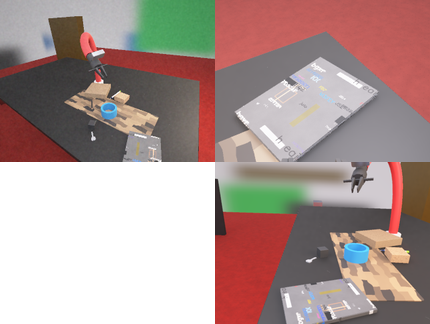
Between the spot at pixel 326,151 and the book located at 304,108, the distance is 3.4 inches.
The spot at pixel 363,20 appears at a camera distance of 82.3 inches.
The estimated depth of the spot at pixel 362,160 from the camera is 15.9 inches.
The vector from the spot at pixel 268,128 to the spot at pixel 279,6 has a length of 80.5 inches.
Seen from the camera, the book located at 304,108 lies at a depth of 18.2 inches.
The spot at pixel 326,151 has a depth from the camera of 16.3 inches.
